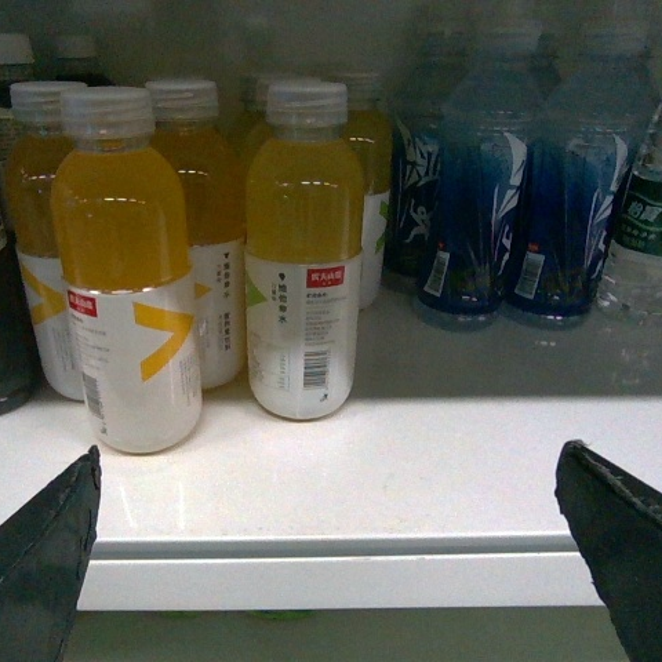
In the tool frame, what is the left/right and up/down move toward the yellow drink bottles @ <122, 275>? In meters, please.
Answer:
left 0.082 meters; down 0.031 meters
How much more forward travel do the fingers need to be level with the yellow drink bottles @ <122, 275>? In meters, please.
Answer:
0.160 meters
